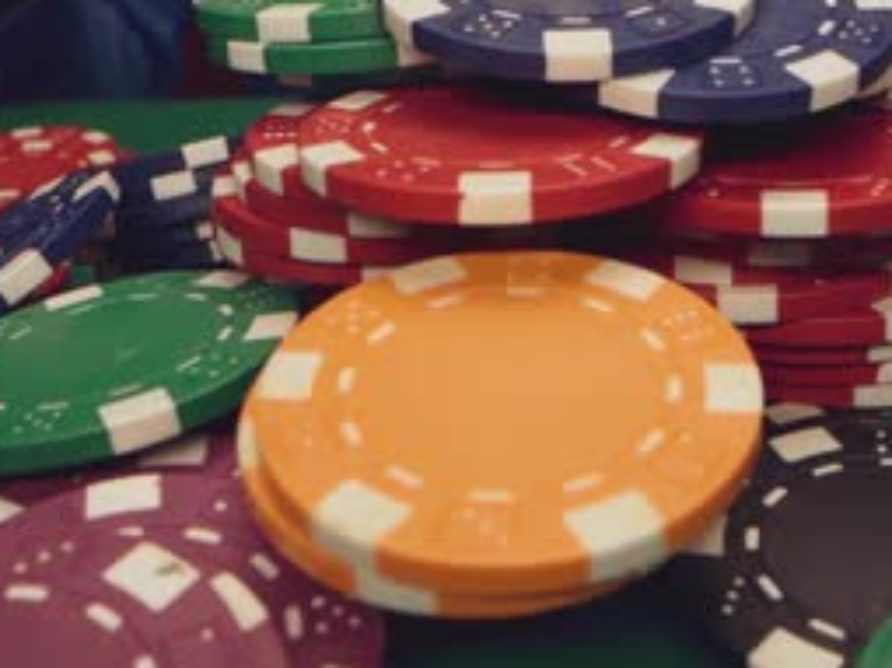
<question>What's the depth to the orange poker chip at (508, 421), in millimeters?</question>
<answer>131</answer>
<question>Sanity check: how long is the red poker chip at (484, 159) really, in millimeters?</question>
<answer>37</answer>
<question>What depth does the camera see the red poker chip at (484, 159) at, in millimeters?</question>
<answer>150</answer>
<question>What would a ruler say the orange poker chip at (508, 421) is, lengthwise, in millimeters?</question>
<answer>41</answer>
